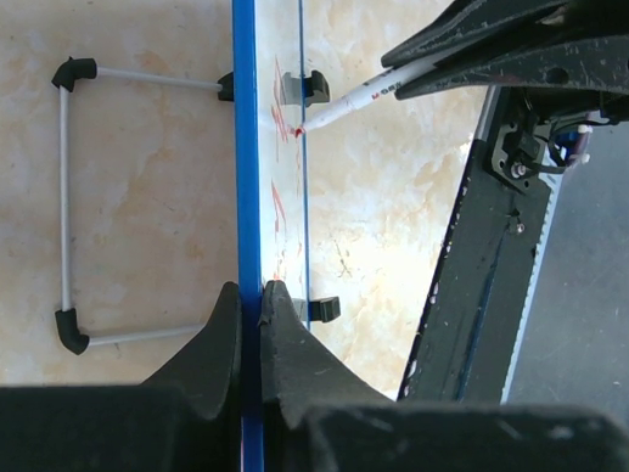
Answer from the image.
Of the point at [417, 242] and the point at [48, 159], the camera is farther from the point at [417, 242].
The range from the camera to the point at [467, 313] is 474 millimeters.
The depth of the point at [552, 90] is 482 millimeters.
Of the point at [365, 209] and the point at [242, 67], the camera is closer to the point at [242, 67].
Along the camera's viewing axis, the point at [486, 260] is 487 millimeters out.
